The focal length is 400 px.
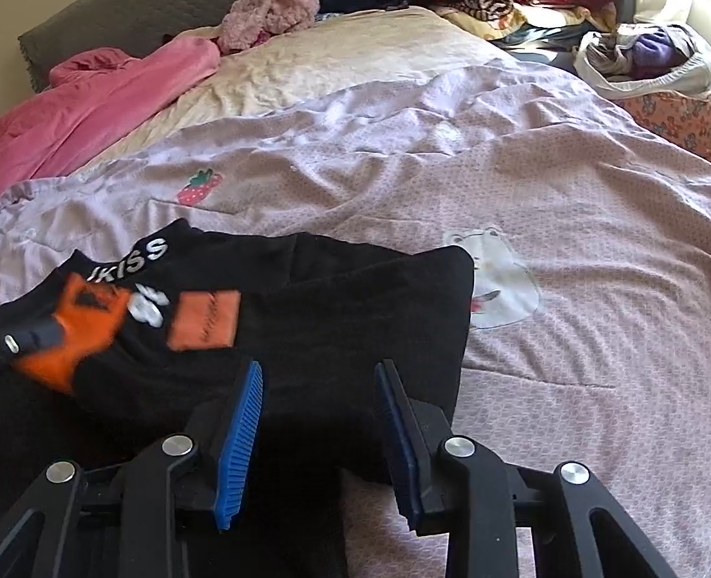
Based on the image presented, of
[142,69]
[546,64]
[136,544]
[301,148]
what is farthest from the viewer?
[546,64]

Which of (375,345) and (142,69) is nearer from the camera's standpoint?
(375,345)

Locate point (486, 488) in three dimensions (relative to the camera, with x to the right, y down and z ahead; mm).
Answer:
(26, 38, 65)

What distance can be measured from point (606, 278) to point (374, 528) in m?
0.196

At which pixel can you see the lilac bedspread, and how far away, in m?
(579,269), 0.221 m

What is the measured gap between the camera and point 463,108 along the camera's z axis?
414mm

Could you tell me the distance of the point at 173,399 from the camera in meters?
0.164

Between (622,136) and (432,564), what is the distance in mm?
362

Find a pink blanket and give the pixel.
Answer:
(64,133)

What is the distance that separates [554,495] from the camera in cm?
6.7

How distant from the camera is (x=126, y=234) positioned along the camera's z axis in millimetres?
378

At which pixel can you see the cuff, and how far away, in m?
[445,272], 0.215 m

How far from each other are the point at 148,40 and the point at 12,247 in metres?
1.676

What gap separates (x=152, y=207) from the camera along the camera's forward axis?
1.302ft

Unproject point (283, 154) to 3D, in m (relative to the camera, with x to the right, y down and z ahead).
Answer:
(-0.068, -0.130, 0.364)

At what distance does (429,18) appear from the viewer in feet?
3.184

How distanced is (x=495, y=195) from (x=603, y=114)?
237mm

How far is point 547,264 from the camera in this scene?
0.233 m

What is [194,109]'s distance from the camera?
0.747 metres

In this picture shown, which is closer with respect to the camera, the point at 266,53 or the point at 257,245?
the point at 257,245
